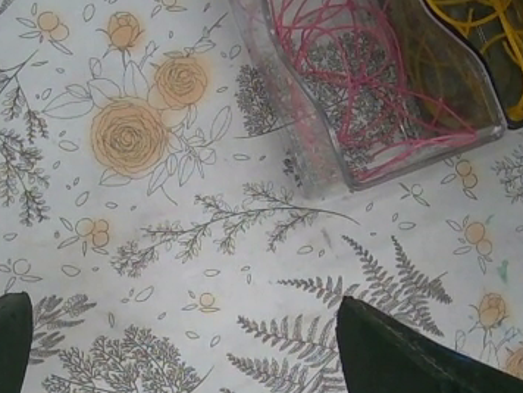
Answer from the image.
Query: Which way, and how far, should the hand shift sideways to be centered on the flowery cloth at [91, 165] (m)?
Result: 0.049 meters left
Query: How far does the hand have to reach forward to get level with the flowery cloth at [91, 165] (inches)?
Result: 5.3 inches
